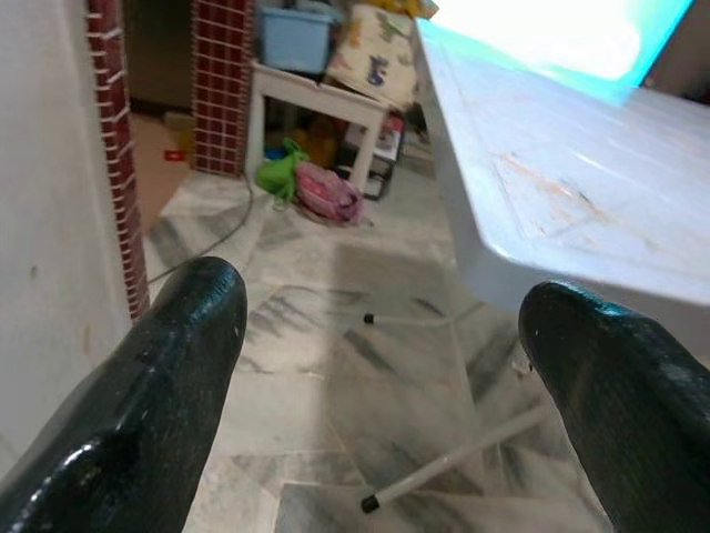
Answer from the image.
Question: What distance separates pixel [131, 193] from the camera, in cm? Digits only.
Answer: 66.2

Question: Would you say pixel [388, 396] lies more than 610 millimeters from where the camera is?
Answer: yep

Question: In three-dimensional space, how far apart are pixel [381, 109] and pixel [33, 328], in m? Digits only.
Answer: 1.105

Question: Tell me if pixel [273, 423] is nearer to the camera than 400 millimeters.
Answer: nope

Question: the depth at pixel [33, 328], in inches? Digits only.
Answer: 20.9

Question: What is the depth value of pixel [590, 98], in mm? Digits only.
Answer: 768

